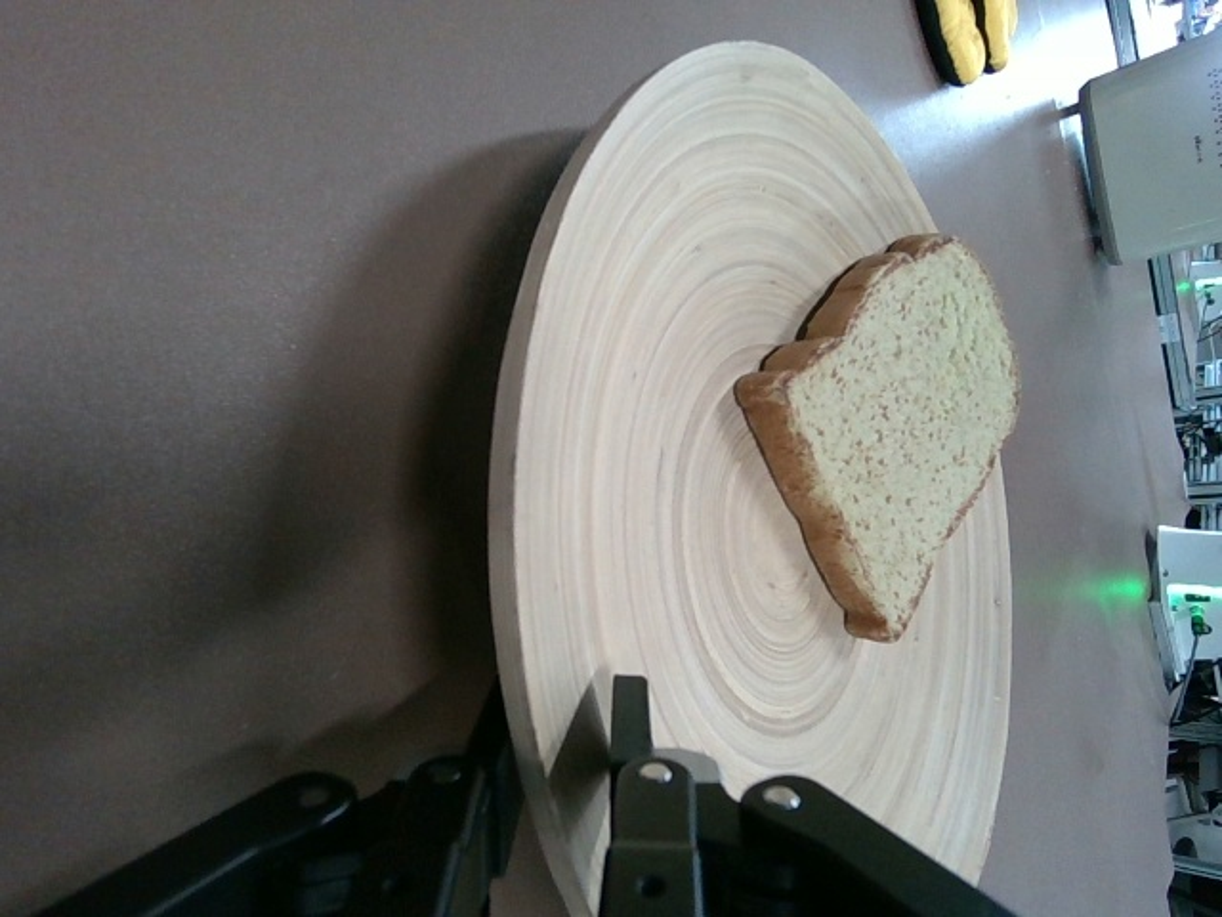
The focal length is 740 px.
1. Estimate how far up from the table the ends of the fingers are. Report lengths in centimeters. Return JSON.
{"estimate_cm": 2.3}
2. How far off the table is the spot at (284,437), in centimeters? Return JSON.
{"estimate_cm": 0.0}
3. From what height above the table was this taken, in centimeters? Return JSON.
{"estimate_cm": 14.6}
